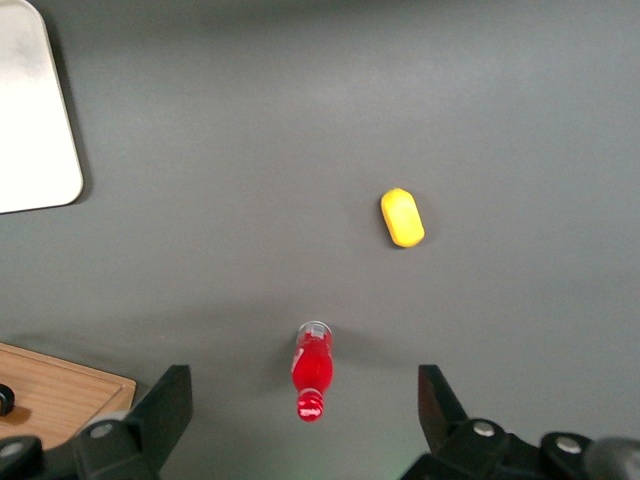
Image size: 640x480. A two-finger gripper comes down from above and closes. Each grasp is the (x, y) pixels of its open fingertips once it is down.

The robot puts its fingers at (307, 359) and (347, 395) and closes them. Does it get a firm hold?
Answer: No

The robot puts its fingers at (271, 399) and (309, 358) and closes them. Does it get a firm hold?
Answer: No

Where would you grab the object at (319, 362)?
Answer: [[280, 407], [339, 381]]

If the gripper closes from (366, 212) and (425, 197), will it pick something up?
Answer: Yes

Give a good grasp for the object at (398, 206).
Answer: [[378, 225], [421, 209]]

